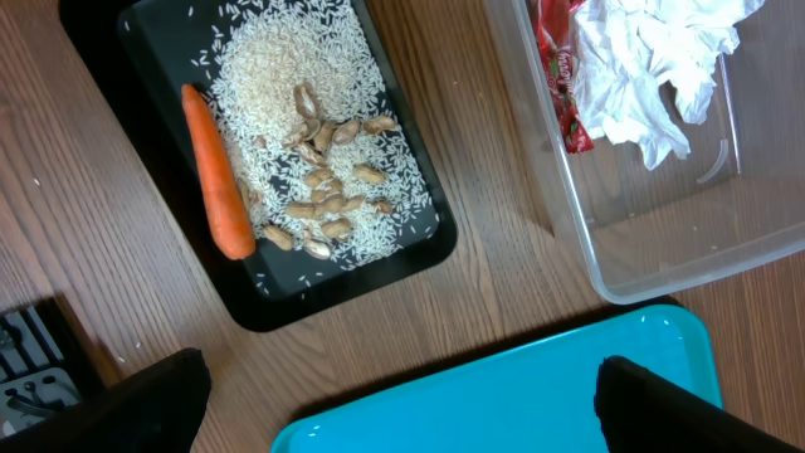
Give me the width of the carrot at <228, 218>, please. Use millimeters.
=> I'd say 23 mm.
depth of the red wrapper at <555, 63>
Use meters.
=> Roughly 0.271 m.
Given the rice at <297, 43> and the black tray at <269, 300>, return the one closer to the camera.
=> The rice sits closer.
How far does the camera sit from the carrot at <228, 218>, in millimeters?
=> Close to 308 mm.
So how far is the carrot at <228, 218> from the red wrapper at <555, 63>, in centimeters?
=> Around 25.8 cm, point to point.
